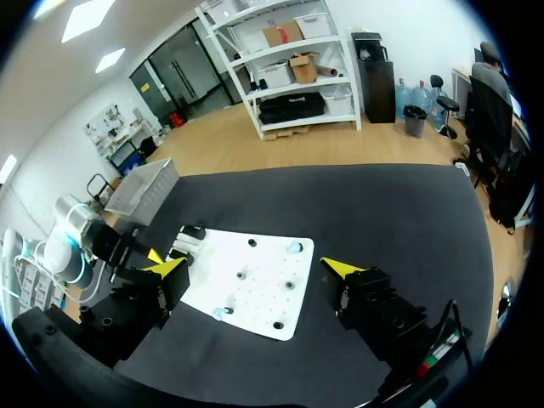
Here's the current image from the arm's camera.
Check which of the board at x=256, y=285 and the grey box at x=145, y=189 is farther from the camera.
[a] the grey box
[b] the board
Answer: a
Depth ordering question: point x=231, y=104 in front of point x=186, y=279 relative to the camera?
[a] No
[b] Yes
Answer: a
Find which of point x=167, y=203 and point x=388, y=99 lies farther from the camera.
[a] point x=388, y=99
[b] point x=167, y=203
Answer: a
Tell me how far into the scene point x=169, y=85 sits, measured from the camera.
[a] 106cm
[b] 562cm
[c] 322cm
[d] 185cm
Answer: c
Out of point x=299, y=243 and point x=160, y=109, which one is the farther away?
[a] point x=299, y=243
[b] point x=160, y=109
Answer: b
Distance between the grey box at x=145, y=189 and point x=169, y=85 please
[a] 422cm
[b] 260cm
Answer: a
